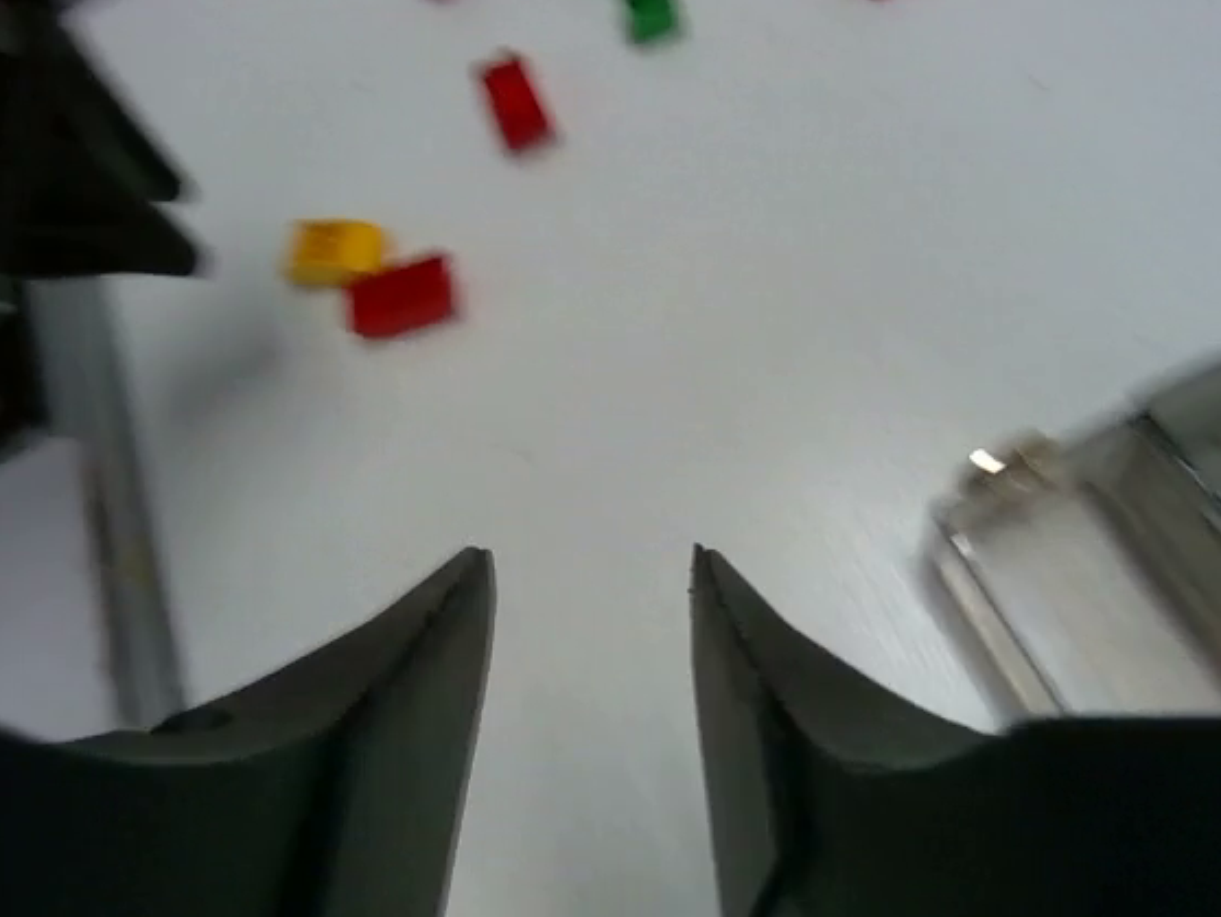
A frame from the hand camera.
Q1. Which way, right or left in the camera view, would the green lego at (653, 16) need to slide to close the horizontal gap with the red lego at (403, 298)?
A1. left

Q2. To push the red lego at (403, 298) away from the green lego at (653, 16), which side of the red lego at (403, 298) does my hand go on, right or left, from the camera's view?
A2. right

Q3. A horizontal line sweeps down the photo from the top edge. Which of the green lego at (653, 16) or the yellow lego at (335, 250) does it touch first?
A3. the green lego

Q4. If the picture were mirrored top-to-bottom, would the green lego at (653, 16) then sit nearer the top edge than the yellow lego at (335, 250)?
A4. no

